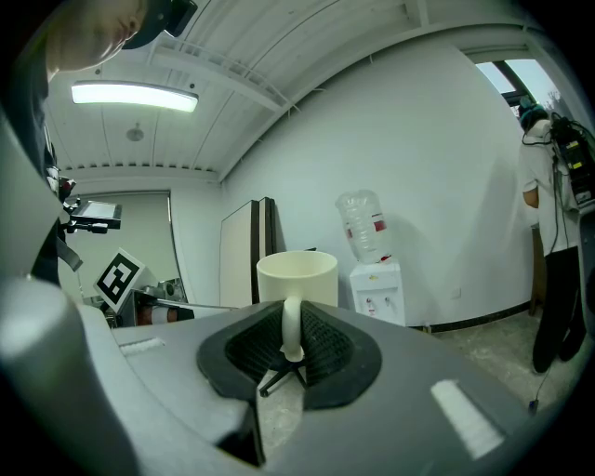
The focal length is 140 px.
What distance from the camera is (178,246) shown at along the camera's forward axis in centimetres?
190.4

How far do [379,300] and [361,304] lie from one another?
118 millimetres

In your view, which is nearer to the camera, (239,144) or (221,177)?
(239,144)

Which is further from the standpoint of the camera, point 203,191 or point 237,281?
point 203,191

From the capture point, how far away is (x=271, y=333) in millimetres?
87

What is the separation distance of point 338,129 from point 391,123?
49.3cm

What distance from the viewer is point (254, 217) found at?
1592mm

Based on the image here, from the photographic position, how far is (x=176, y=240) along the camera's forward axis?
190.3cm

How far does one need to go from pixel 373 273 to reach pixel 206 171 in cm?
319.4

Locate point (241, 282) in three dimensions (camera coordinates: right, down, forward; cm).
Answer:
(-61.6, 51.6, 148.0)

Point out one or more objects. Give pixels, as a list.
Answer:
- person (550, 250)

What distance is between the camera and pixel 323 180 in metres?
1.32

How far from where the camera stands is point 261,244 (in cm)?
152.8

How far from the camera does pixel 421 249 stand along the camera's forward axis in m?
0.85

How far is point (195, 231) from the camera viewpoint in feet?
7.08

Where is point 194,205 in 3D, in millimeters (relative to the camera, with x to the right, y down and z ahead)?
(-1854, -561, 2216)

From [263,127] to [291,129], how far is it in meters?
0.39

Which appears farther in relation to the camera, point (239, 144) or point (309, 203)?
point (239, 144)
